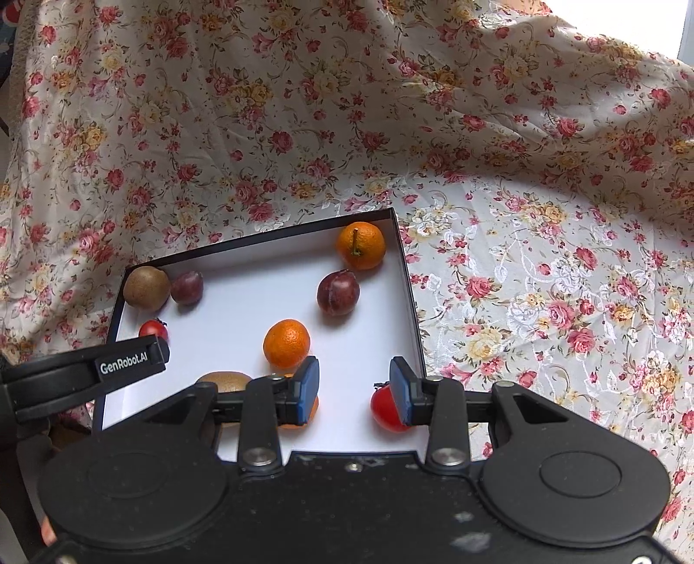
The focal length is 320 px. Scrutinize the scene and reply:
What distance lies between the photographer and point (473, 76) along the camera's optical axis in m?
0.27

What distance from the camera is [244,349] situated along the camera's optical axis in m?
0.28

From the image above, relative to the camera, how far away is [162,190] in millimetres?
334

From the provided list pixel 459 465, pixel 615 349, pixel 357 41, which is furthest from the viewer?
pixel 357 41

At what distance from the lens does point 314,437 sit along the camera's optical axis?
9.15 inches

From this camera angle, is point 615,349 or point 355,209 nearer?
point 615,349

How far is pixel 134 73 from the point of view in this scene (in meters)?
0.24

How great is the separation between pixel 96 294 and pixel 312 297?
282 millimetres

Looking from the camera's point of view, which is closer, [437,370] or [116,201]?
[437,370]

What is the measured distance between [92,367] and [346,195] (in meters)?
0.32

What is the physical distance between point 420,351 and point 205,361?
0.666 ft

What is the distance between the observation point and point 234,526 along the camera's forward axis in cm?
3.8

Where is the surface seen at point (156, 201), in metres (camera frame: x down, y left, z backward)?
(-0.104, 0.250, -0.339)

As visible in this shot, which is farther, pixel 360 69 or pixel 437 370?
pixel 360 69

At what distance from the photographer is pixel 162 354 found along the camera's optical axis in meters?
0.14

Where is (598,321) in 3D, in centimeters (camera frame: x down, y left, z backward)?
(3.3, -21.8, -23.0)

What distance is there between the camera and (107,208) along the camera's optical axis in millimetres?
276

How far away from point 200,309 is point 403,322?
0.689 feet

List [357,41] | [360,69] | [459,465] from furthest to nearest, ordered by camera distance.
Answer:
[360,69], [357,41], [459,465]

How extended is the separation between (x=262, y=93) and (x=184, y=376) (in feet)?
1.00

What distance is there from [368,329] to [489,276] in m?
0.12

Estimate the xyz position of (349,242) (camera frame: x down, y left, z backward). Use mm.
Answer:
(-36, 6, -273)

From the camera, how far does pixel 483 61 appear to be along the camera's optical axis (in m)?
0.25
